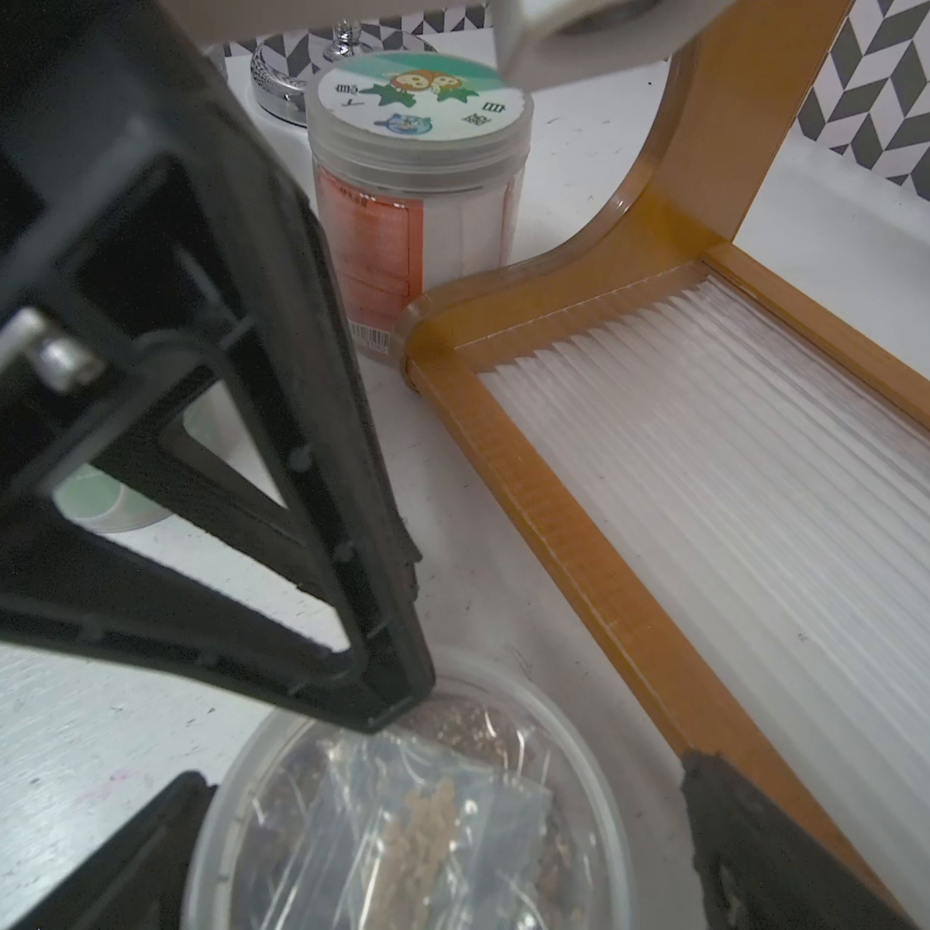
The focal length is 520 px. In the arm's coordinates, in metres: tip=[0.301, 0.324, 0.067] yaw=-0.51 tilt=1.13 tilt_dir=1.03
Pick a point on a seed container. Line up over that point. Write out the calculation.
Seed container: pixel (407, 841)
Spot straight below the gripper: (435, 782)
Gap right in the picture ~ -0.005 m
Gap up in the picture ~ -0.009 m
Picture right, in the arm's axes = (cos(yaw), sin(yaw)) = (cos(-0.51), sin(-0.51)) = (0.873, -0.488)
Picture up, in the arm's axes = (-sin(yaw), cos(yaw)) = (0.488, 0.873)
Move = gap right * picture right + gap up * picture up = -0.005 * (0.873, -0.488) + (-0.009) * (0.488, 0.873) = (-0.009, -0.005) m
Target = tip + move = (0.301, 0.324) + (-0.009, -0.005) = (0.292, 0.319) m
Distance to move = sqrt((-0.009)**2 + (-0.005)**2) = 0.010 m
Lined up before moving (within 0.02 m)? 0.010 < 0.02, so yes
